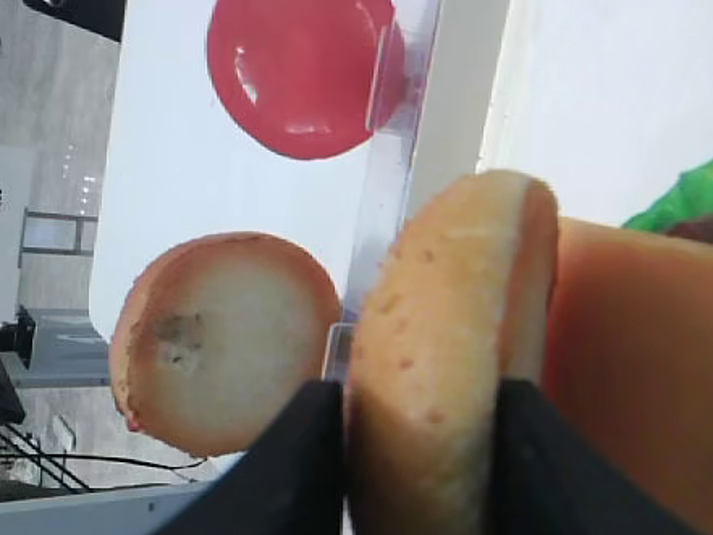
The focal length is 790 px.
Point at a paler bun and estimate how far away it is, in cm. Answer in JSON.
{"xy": [228, 317], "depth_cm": 31.2}
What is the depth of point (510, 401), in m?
0.109
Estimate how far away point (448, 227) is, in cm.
12.4
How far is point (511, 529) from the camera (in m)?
0.102
